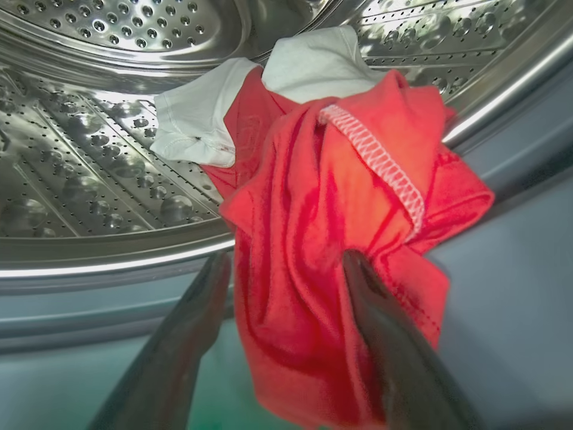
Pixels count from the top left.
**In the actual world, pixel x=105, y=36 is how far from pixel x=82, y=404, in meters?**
I'd say 0.319 m.

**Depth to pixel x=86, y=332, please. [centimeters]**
It's roughly 10.5 cm from the lens.

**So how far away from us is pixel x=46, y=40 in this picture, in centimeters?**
About 27.1 cm.

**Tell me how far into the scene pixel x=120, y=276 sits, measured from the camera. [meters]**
Estimated at 0.116 m.

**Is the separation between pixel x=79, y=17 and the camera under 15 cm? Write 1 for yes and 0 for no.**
0

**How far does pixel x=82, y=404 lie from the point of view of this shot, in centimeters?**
I'd say 9.2 cm.

